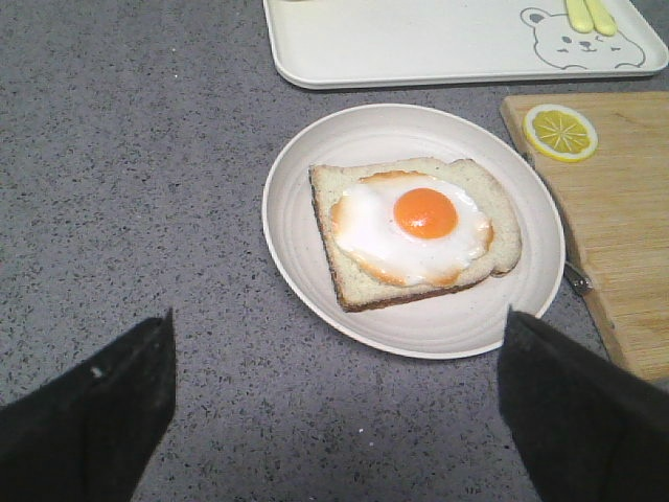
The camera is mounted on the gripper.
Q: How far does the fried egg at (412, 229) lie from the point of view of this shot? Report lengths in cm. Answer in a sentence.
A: In camera coordinates, the fried egg at (412, 229) has a depth of 32.6 centimeters.
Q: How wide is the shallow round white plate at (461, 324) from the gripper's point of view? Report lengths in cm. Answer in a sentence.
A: The true width of the shallow round white plate at (461, 324) is 19.6 centimeters.
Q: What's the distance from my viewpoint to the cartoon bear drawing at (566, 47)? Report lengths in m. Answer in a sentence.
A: The range from the camera to the cartoon bear drawing at (566, 47) is 0.488 meters.
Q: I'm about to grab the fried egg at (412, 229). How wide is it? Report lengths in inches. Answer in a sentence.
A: Measured across, the fried egg at (412, 229) comes to 3.5 inches.
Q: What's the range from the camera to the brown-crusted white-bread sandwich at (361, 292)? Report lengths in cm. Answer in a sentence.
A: The brown-crusted white-bread sandwich at (361, 292) lies at roughly 30.6 centimeters from the camera.
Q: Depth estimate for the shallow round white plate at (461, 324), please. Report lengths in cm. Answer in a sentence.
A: From the viewpoint of this photo, the shallow round white plate at (461, 324) is 31.7 centimeters away.
